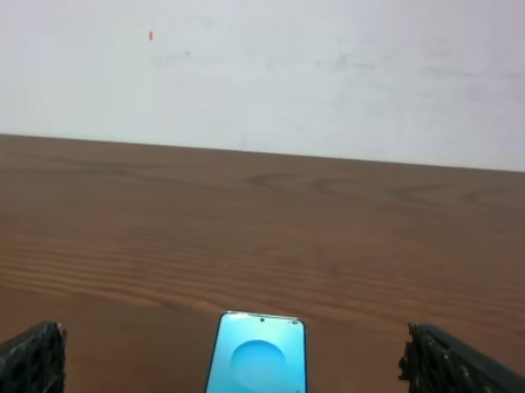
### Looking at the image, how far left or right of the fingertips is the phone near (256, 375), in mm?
Right: 16 millimeters.

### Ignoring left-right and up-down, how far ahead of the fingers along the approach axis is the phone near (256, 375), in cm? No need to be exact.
Approx. 12 centimeters.

